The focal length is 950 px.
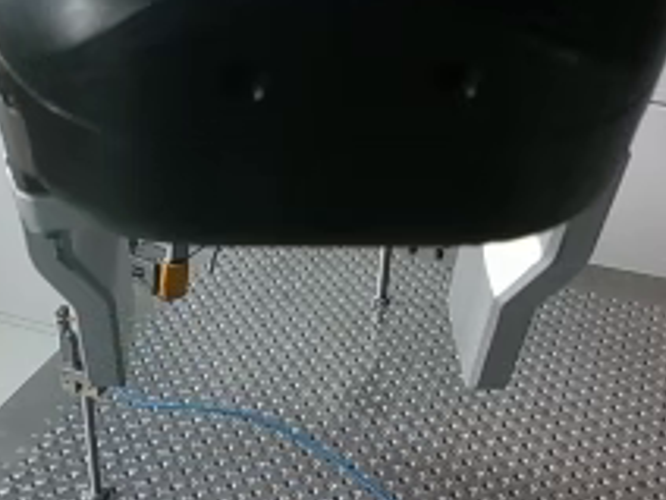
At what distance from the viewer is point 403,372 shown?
87.3 cm

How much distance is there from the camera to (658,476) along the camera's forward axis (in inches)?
30.33

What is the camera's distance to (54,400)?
2.631 feet

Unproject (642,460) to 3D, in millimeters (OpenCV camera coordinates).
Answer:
(244, 168, 785)

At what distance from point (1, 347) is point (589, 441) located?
1510 mm

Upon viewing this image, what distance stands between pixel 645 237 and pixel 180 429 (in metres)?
0.941

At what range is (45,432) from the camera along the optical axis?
2.510ft

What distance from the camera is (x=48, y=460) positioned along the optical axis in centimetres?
73.5

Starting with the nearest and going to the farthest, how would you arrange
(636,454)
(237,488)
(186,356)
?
1. (237,488)
2. (636,454)
3. (186,356)

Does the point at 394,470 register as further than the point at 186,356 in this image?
No

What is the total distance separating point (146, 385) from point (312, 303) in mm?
207

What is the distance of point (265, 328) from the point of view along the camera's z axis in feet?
3.019

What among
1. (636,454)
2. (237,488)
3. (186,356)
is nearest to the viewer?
(237,488)

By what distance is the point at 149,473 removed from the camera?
73.3 cm

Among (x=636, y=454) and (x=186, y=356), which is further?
(x=186, y=356)

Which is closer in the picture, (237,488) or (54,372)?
(237,488)

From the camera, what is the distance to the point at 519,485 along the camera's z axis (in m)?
0.752

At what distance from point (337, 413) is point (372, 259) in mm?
269

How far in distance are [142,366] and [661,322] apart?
502mm

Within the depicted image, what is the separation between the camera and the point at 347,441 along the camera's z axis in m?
0.783

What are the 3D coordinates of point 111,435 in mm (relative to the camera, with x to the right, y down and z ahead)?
(-182, 153, 767)

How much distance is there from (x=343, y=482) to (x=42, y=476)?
0.777 feet

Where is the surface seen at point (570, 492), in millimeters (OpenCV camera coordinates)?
(181, 186, 748)
